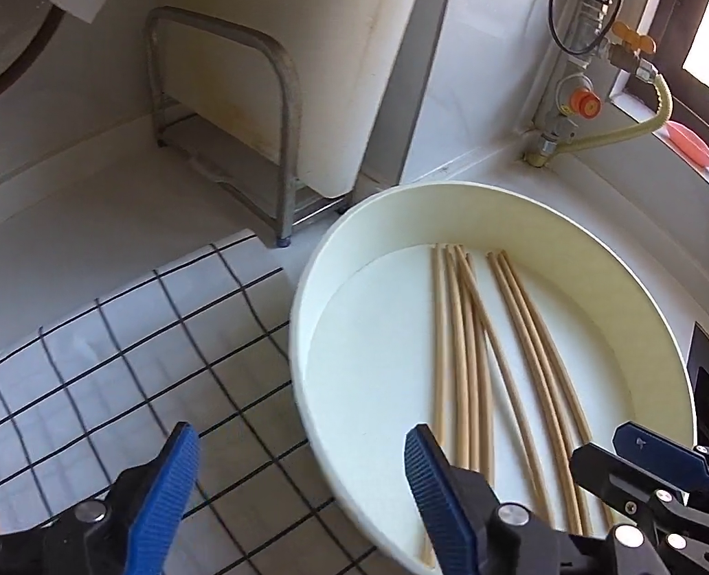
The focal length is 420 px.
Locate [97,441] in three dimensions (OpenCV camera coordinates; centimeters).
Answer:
(-15.8, 9.4, 21.2)

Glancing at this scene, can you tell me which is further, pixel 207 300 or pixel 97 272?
pixel 97 272

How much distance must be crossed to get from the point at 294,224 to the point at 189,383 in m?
0.153

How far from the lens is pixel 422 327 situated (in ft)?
0.940

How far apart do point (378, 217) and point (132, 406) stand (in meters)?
0.206

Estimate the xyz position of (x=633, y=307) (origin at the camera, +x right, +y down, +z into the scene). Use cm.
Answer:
(23.1, 1.1, 29.1)

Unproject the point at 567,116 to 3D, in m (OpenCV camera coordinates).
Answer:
(0.263, -0.210, 0.437)

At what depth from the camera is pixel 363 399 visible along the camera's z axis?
244mm

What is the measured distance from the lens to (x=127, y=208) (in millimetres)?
347

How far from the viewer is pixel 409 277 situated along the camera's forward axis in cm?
31.2

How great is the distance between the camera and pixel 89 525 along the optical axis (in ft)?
0.188

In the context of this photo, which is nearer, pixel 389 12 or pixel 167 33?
pixel 389 12

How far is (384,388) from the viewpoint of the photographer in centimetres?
25.1

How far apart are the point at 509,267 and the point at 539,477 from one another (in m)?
0.174

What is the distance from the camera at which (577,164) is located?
503 millimetres

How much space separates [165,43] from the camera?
1.031 ft

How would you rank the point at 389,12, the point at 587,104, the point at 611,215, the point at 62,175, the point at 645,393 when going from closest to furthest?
the point at 389,12 → the point at 645,393 → the point at 62,175 → the point at 587,104 → the point at 611,215

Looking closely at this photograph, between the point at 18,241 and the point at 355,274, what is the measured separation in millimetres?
314

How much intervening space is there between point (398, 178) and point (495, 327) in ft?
0.482

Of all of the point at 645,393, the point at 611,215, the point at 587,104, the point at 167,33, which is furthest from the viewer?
the point at 611,215

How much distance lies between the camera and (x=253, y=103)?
0.912 feet

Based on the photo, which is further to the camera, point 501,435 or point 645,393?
point 645,393

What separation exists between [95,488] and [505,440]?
257 mm
